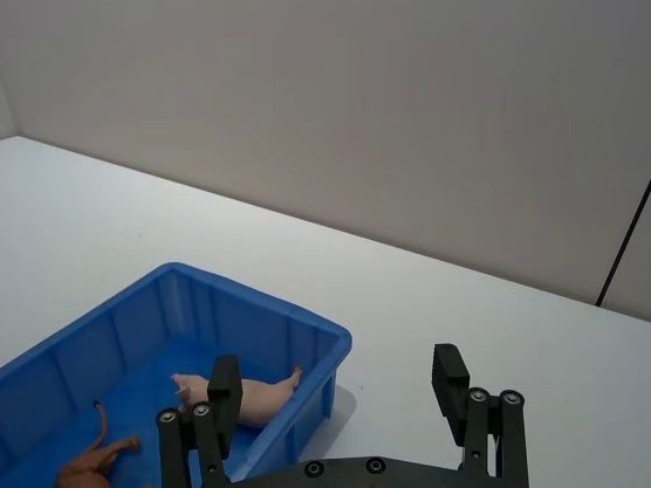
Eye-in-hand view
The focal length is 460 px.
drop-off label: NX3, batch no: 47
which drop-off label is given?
The drop-off label is NX3.
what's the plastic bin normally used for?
storing or carrying items
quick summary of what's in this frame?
A black two-finger gripper is over a white table, with a plastic bin holding toy animal figures at the lower left.
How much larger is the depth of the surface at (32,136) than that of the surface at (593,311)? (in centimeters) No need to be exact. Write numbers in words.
Thirty-eight centimetres
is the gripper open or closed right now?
open
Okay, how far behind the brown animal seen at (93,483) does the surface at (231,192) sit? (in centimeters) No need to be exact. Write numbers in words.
Thirty-nine centimetres
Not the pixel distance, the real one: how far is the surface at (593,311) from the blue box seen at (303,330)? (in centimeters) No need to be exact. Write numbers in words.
Thirty-one centimetres
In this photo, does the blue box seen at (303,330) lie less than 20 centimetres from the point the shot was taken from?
No
